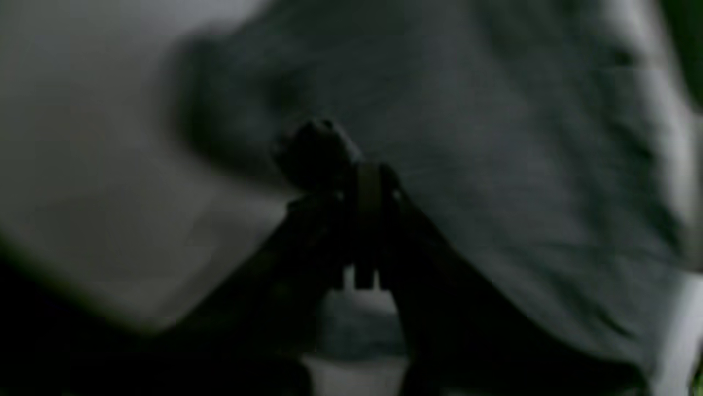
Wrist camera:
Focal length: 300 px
Question: Which is farther out, pixel x=304, y=89 or pixel x=625, y=137?
Answer: Pixel x=625, y=137.

Question: Find the distance between pixel x=465, y=67 and the camera. Use mm.
Answer: 225 millimeters.

Question: Guess how far pixel x=642, y=55 is from the lens. Use mm.
Answer: 380 millimeters.

Question: Can you see whether pixel x=547, y=175 or pixel x=410, y=47 is farther from the camera?
Answer: Pixel x=547, y=175.

Question: Depth to pixel x=329, y=33, please. Use mm.
Answer: 173 millimeters.

Question: What distance is there between pixel x=465, y=67 and pixel x=642, y=55? Use mm.
Answer: 340 millimeters.

Question: How far do you reckon pixel x=625, y=137 is from pixel x=547, y=175? Use mm.
Answer: 169 millimeters.

